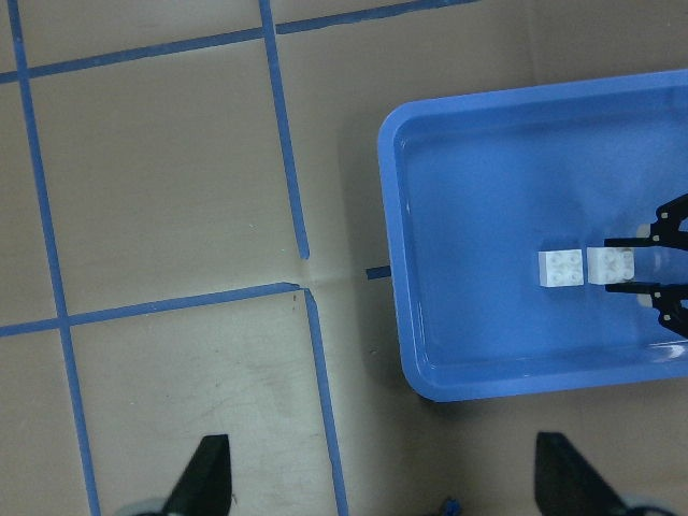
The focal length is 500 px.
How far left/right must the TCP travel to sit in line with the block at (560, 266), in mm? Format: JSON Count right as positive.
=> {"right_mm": 178}
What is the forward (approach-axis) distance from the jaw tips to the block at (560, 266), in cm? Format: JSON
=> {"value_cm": 28.5}
